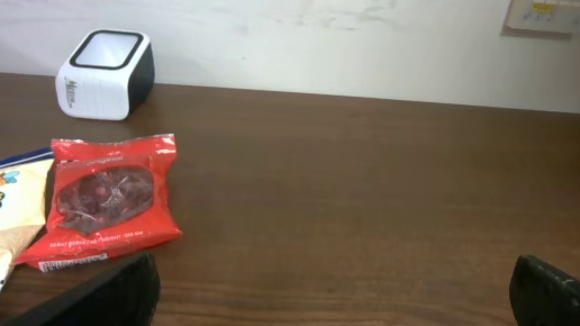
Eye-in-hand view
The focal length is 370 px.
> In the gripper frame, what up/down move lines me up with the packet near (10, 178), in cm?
down: 8.7
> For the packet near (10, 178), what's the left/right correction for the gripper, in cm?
left: 27.6
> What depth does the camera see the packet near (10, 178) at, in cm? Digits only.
30.8
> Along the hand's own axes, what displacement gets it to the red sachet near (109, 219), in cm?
left: 18.1, down: 10.9, forward: 16.6
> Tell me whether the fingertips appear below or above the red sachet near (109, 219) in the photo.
below
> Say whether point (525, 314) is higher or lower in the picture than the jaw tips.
lower
